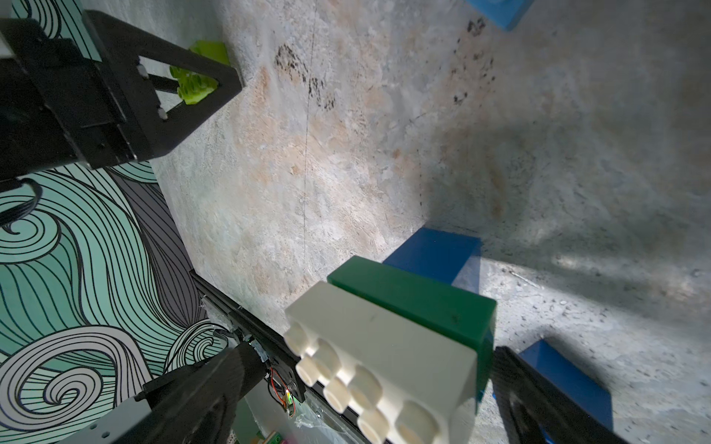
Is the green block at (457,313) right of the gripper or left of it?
right
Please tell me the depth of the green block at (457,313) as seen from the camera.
8.0 centimeters
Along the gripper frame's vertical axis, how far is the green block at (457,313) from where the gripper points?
up 2.7 centimeters
